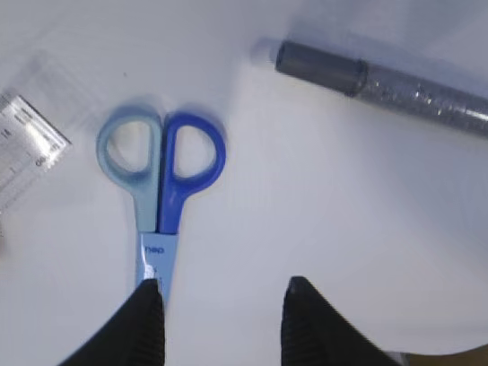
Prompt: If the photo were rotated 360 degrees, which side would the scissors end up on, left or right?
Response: left

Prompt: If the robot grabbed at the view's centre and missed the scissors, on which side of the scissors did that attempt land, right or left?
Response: right

